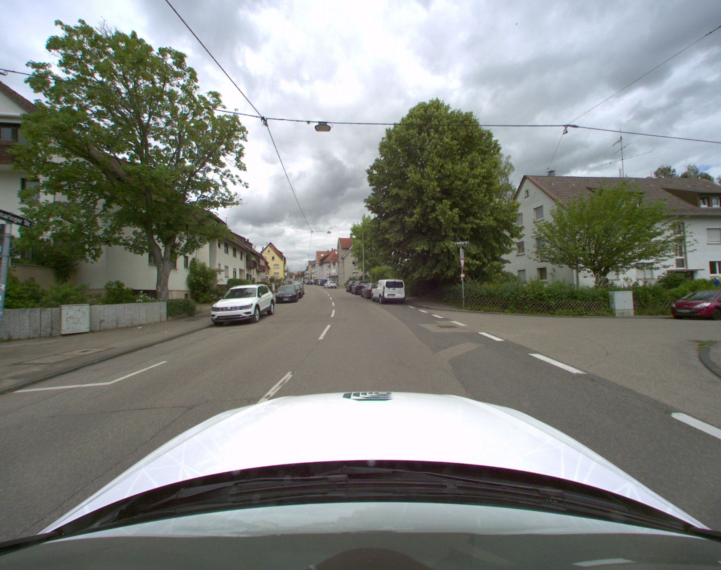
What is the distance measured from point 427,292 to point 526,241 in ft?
39.9

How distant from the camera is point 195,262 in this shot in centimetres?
2702

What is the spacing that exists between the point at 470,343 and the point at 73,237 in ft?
50.5

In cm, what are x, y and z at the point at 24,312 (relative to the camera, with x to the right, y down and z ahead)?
(-1173, 95, 1055)

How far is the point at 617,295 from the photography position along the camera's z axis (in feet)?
53.0

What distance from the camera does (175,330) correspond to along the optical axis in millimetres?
11518

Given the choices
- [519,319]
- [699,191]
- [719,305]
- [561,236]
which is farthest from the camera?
[699,191]

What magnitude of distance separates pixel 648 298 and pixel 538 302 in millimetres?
6403

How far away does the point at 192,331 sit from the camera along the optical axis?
11.4 m

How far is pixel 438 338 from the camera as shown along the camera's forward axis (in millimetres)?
8139

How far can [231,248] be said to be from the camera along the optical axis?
37663 millimetres

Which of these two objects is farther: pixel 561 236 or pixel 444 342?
pixel 561 236

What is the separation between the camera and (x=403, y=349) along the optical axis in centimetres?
677

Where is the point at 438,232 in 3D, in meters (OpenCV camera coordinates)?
(5.40, -3.56, 20.35)

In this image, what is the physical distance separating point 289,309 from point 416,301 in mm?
9544

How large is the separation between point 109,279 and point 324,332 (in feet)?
45.0

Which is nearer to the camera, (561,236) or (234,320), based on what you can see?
(234,320)

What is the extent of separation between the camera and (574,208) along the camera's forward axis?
20006mm

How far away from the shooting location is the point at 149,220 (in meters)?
13.7

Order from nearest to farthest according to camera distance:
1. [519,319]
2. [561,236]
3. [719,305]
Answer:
[519,319] < [719,305] < [561,236]

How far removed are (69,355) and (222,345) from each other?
3.65 metres

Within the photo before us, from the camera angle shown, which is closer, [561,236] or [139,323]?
[139,323]

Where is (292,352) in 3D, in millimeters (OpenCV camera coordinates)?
(-1522, 1487, 6765)
